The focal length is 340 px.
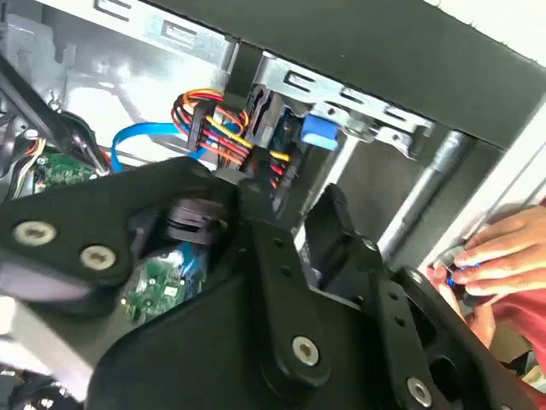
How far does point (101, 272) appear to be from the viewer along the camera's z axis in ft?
0.20

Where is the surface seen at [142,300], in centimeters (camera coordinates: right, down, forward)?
(-14.8, 11.1, 38.8)

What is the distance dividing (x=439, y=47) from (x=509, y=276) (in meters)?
0.36

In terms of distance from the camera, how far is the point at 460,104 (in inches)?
5.59

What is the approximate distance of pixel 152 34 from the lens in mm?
118

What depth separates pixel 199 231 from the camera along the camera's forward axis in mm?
104

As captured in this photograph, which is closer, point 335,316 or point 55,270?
point 55,270

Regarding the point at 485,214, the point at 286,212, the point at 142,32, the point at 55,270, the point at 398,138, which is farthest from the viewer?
the point at 485,214

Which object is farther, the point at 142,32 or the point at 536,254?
the point at 536,254

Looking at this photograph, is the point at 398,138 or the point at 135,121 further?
the point at 135,121

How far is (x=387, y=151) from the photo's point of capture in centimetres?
23.0

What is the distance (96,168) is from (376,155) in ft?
0.66

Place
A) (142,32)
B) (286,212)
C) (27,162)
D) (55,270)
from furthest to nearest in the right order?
1. (27,162)
2. (286,212)
3. (142,32)
4. (55,270)

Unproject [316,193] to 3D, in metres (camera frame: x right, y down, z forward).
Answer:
(0.024, -0.005, 0.180)

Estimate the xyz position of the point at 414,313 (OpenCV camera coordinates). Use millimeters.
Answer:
(45, 35, 105)

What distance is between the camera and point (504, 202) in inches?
16.17

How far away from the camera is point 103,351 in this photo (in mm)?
61

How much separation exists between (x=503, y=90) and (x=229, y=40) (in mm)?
115

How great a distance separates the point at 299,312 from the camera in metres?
0.07

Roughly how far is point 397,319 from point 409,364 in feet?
0.05

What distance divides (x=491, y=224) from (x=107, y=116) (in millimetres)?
456

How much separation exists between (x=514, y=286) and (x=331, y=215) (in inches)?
14.45

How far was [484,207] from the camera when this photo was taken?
410 mm
